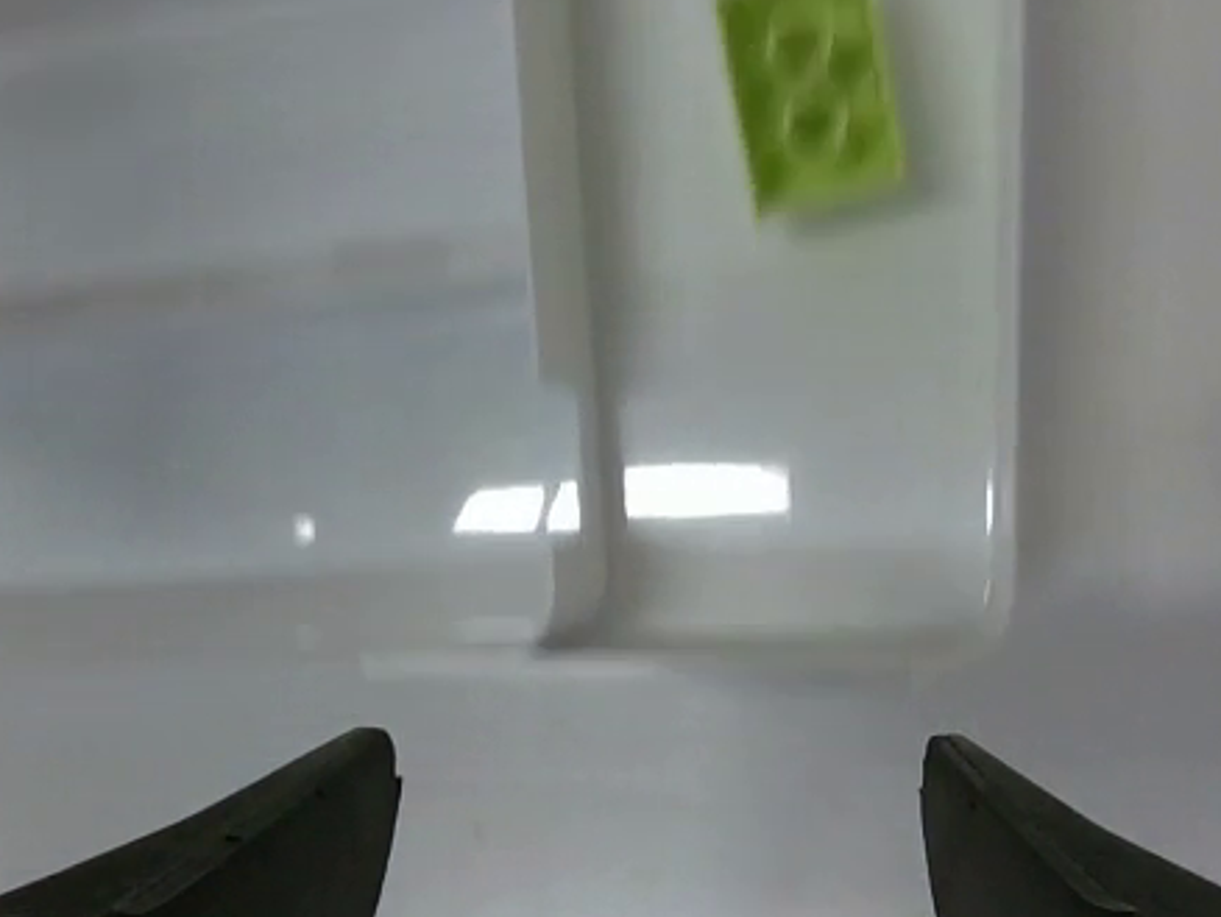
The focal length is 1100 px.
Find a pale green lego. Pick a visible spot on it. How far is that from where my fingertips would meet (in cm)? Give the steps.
Where the fingertips would meet: pixel (653, 757), depth ≈ 14.9 cm
Pale green lego: pixel (818, 110), depth ≈ 21.7 cm
Forward = object depth - fingertip depth = 21.7 - 14.9 = 6.8 cm
Right of the fingertips ≈ 3.0 cm
Down from the fingertips ≈ -12.0 cm
Total distance = sqrt(forward^2 + right^2 + down^2) = sqrt(6.8^2 + 3.0^2 + (-12.0)^2) = 14.1 cm
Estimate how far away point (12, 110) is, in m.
0.281
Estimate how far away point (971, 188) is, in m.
0.231
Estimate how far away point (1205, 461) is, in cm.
22.9
